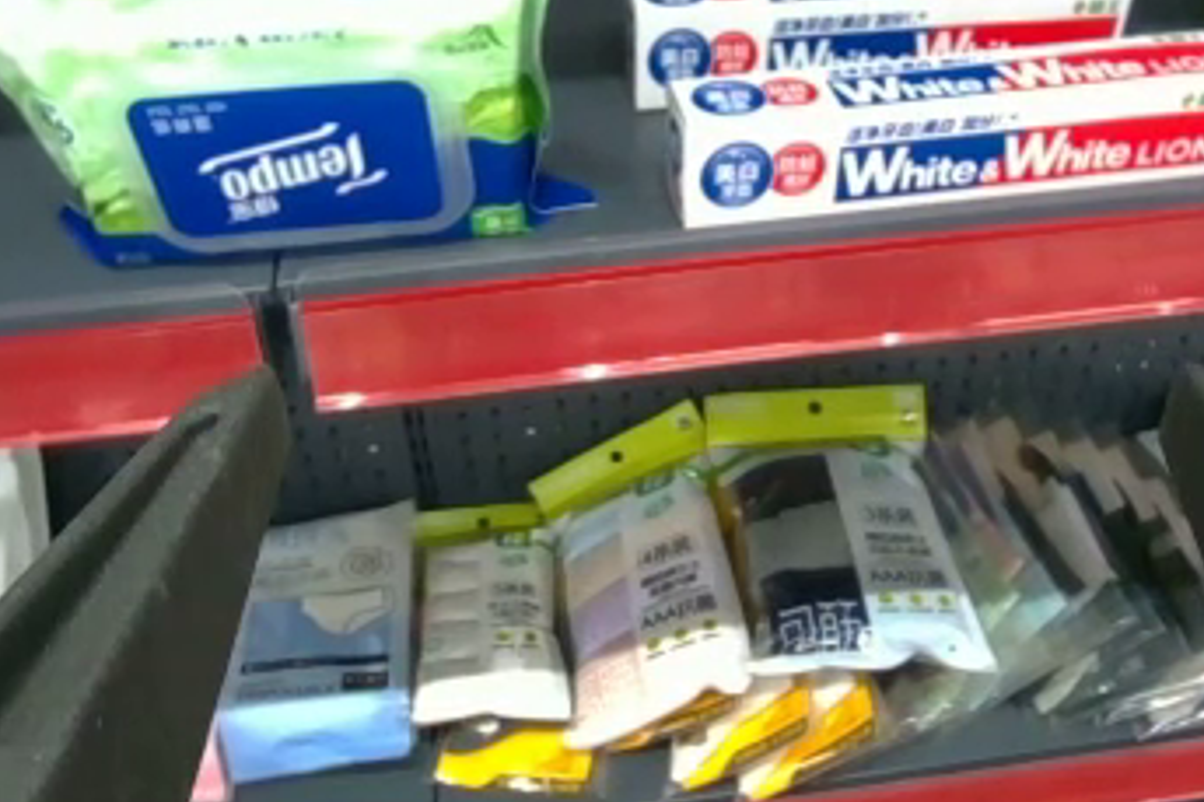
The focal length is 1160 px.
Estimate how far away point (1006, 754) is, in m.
0.701
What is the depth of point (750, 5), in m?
0.466
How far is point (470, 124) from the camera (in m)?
0.386
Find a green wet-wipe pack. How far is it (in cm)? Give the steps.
Location: (278, 103)
Opposite edges: (20, 108), (540, 71)
Span in the image = √((540 - 20)² + (108 - 71)²) = 521 px
True span ≈ 16.7 cm
Depth = focal length × true span / span in the image = 1160 × 16.7 / 521 = 37.2 cm
